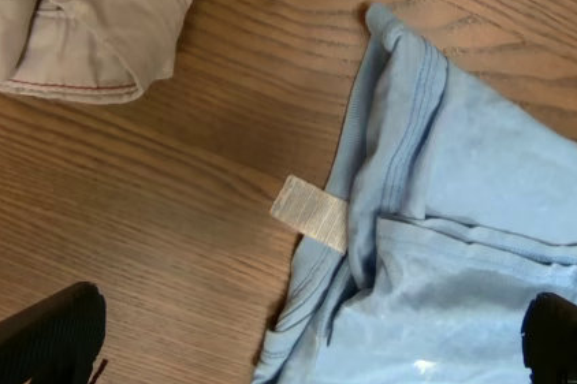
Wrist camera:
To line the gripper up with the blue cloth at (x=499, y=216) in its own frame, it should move 10.3cm right and 7.0cm down.
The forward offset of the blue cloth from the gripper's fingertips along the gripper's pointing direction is 13.7cm.
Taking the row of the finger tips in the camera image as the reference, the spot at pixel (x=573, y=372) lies below it.
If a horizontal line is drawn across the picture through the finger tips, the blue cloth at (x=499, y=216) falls above it.
